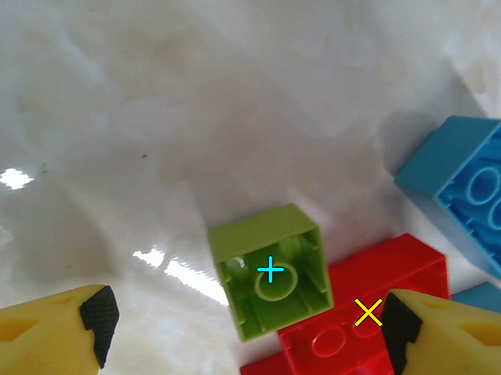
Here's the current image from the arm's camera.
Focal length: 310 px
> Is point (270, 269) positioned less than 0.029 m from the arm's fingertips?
Yes
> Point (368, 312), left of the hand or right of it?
Right
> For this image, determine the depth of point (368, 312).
0.110 m
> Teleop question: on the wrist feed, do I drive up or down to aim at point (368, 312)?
Down
